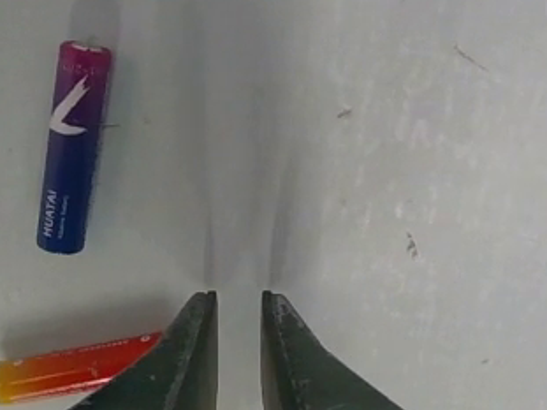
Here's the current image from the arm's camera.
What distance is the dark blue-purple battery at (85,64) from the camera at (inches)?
5.2 inches
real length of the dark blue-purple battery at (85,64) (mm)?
43 millimetres
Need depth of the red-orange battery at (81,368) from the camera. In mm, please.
156 millimetres
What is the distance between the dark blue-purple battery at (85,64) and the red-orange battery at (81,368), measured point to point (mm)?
68 millimetres
